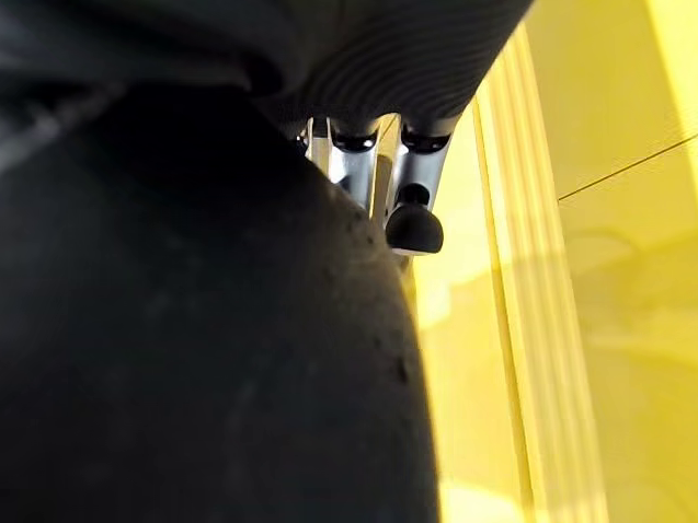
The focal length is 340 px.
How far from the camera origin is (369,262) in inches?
2.42

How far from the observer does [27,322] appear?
0.035 metres

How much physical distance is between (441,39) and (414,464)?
70mm

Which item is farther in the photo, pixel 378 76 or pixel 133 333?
pixel 378 76

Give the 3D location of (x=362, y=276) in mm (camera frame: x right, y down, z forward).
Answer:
(2, 3, 59)

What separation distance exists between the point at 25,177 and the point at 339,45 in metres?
0.049

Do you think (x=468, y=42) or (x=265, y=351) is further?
(x=468, y=42)

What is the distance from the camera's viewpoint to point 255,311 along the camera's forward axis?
44mm

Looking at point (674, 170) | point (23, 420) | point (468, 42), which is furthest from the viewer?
point (674, 170)

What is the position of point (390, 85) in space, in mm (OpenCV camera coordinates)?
(9, -37, 76)

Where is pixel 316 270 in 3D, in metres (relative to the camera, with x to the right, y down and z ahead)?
(-0.005, 0.001, 0.053)

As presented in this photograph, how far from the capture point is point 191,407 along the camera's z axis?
0.037 m

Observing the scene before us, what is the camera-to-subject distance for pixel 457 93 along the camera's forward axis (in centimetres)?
8.3

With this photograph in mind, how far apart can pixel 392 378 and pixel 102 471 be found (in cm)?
3.8

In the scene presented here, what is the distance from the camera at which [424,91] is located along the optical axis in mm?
79

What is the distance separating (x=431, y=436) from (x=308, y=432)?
1.16 inches

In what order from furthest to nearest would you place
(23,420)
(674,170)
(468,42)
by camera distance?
1. (674,170)
2. (468,42)
3. (23,420)

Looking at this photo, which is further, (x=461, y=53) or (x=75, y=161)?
(x=461, y=53)

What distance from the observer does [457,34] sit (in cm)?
6.3

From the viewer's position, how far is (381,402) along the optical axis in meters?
0.049

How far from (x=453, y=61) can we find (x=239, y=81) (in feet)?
0.137

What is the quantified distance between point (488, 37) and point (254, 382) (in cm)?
7.0

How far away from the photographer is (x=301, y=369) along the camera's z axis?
0.044 metres
